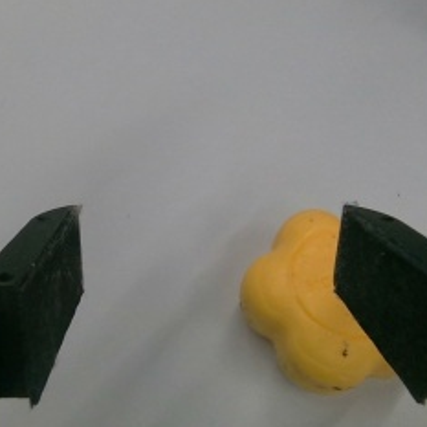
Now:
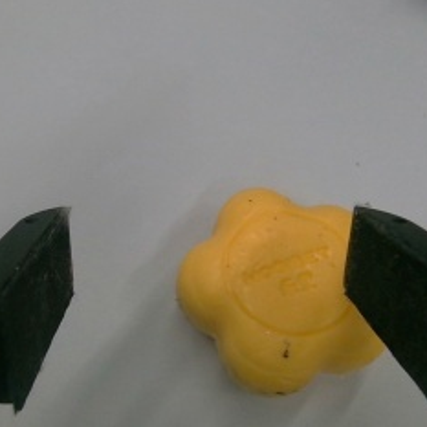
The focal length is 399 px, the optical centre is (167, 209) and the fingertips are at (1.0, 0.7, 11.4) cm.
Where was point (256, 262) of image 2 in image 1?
[318, 272]
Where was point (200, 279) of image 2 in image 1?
[266, 285]
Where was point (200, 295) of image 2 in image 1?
[266, 298]
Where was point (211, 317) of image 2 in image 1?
[276, 318]
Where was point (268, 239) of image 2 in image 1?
[328, 253]
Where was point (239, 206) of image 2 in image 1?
[299, 224]
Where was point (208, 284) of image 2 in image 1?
[273, 289]
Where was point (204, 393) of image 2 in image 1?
[260, 388]
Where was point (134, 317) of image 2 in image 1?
[196, 318]
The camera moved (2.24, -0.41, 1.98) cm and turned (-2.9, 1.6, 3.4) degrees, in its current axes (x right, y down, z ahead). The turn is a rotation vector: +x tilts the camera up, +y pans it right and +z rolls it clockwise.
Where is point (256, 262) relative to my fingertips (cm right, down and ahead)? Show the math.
Same point in image 1: (318, 272)
Lens distortion: small
Without the rotation = (318, 272) rotated by (2.9, -1.6, -3.4) degrees = (307, 242)
Parallax in x = 307 − 256 = 51 px
Pixels from centre = 307 − 167 = 140 px
Depth = (focal length × move right − pixels from centre × move ahead) / parallax = (399 × 2.24 − 140 × 1.98) / 51 = (893.76 − 277.2) / 51 = 616.56 / 51 = 12.1 cm
Right of the camera = (x − centre x) × depth / focal length = (256 − 167) × 12.1 / 399 = 2.7 cm
Down from the camera = (y − centre y) × depth / focal length = (262 − 209) × 12.1 / 399 = 1.6 cm
Offset = (right, down, depth) − fingertips = (2.7, 1.6, 12.1) − (1.0, 0.7, 11.4) = (1.7, 0.9, 0.7) cm
Between the fingers? maybe
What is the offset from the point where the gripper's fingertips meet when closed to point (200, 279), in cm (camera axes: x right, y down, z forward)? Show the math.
Same point in image 1: (266, 285)
Lens distortion: small
Without the rotation = (266, 285) rotated by (2.9, -1.6, -3.4) degrees = (257, 258)
Parallax in x = 257 − 200 = 57 px
Pixels from centre = 257 − 167 = 90 px
Depth = (focal length × move right − pixels from centre × move ahead) / parallax = (399 × 2.24 − 90 × 1.98) / 57 = (893.76 − 178.2) / 57 = 715.56 / 57 = 12.6 cm
Right of the camera = (x − centre x) × depth / focal length = (200 − 167) × 12.6 / 399 = 1.0 cm
Down from the camera = (y − centre y) × depth / focal length = (279 − 209) × 12.6 / 399 = 2.2 cm
Offset = (right, down, depth) − fingertips = (1.0, 2.2, 12.6) − (1.0, 0.7, 11.4) = (0.0, 1.5, 1.2) cm
Between the fingers? maybe
